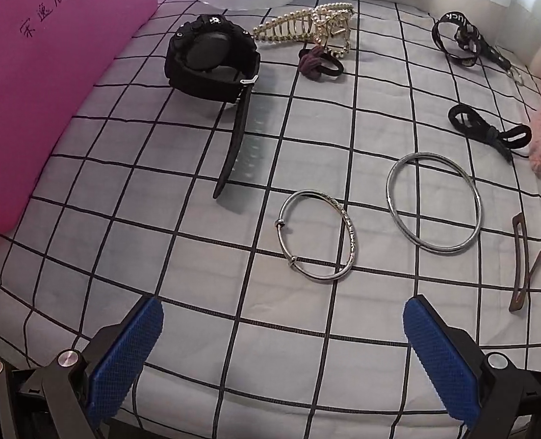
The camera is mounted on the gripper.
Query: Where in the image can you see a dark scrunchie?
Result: <318, 62>
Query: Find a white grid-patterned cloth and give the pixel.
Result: <194, 265>
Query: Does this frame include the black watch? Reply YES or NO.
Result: YES
